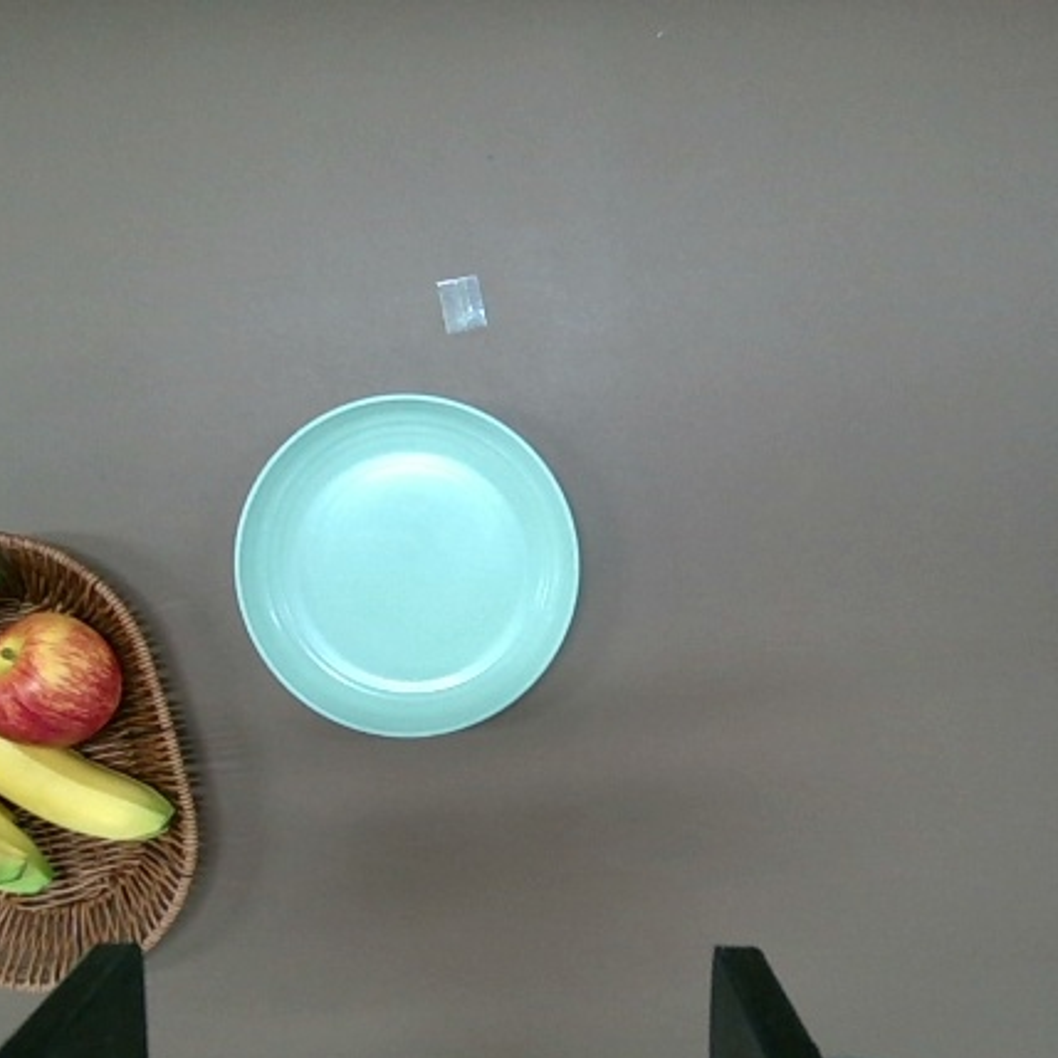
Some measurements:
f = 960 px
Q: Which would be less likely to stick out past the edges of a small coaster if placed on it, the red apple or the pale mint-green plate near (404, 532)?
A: The red apple.
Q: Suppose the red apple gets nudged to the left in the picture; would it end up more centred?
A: No.
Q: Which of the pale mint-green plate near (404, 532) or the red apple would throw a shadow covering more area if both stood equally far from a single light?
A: The pale mint-green plate.
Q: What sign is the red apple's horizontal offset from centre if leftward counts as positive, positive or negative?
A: Positive.
